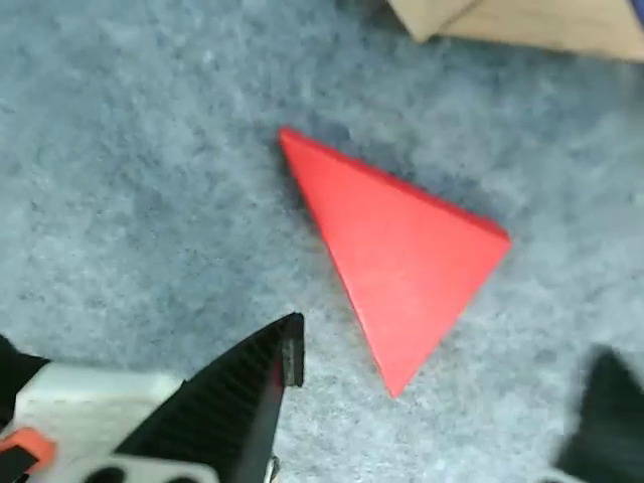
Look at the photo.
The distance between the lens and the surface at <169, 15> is 4.3 in.
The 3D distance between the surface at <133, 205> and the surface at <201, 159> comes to 1.1 in.
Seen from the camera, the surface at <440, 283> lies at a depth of 5.0 in.
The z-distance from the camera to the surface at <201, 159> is 5.0 in.
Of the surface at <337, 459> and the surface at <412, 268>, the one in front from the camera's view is the surface at <412, 268>.
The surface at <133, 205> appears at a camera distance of 5.3 in.
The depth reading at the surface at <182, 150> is 5.0 in.
